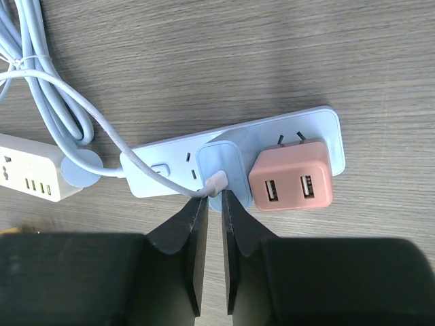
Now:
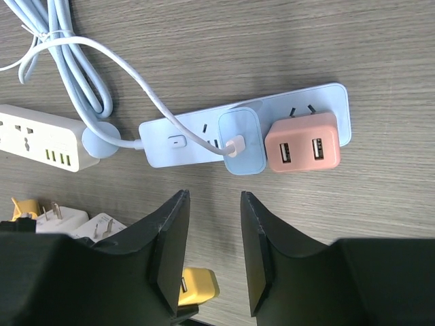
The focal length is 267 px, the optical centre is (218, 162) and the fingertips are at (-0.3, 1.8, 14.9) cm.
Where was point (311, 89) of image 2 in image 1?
[299, 116]
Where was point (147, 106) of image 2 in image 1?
[129, 132]
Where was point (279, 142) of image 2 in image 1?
[264, 179]
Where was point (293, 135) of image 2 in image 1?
[279, 171]
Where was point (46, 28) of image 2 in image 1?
[19, 53]
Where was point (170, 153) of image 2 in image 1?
[153, 183]
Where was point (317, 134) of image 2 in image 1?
[305, 170]
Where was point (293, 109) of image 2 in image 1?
[282, 137]
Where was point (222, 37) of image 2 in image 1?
[204, 59]
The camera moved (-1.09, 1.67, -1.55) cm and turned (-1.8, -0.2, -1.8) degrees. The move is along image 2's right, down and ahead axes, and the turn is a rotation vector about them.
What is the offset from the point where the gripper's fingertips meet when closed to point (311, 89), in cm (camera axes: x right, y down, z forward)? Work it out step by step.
Same point in image 1: (299, 116)
Lens distortion: small
Corrected for the turn = (299, 116) rotated by (1.8, 0.2, 1.8) degrees = (302, 110)
Parallax in y = 110 - 89 = 21 px
Pixels from centre = 110 - 162 = -52 px
Depth = (focal length × move down - pixels from centre × move ahead) / parallax = (267 × 1.67 - (-52) × (-1.55)) / 21 = (445.89 - 80.6) / 21 = 365.29 / 21 = 17.4 cm
Right of the camera = (x - centre x) × depth / focal length = (311 - 218) × 17.4 / 267 = 6.1 cm
Down from the camera = (y - centre y) × depth / focal length = (89 - 162) × 17.4 / 267 = -4.8 cm
Offset = (right, down, depth) - fingertips = (6.1, -4.8, 17.4) - (-0.3, 1.8, 14.9) = (6.4, -6.6, 2.5) cm
Between the fingers? no
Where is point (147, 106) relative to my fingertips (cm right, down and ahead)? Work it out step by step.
Same point in image 1: (129, 132)
Lens distortion: small
Corrected for the turn = (129, 132) rotated by (1.8, 0.2, 1.8) degrees = (131, 121)
Parallax in x = 131 - 147 = -16 px
Pixels from centre = 131 - 218 = -87 px
Depth = (focal length × move right - pixels from centre × move ahead) / parallax = (267 × (-1.09) - (-87) × (-1.55)) / (-16) = (-291.03 - 134.85) / (-16) = -425.88 / (-16) = 26.6 cm
Right of the camera = (x - centre x) × depth / focal length = (147 - 218) × 26.6 / 267 = -7.1 cm
Down from the camera = (y - centre y) × depth / focal length = (106 - 162) × 26.6 / 267 = -5.6 cm
Offset = (right, down, depth) - fingertips = (-7.1, -5.6, 26.6) - (-0.3, 1.8, 14.9) = (-6.8, -7.4, 11.7) cm
Between the fingers? no
